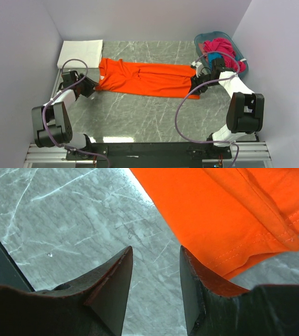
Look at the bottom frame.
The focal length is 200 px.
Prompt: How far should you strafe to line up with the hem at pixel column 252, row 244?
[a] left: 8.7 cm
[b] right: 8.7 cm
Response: b

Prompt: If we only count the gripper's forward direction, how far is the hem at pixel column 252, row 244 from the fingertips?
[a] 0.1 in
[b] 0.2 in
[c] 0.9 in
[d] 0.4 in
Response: c

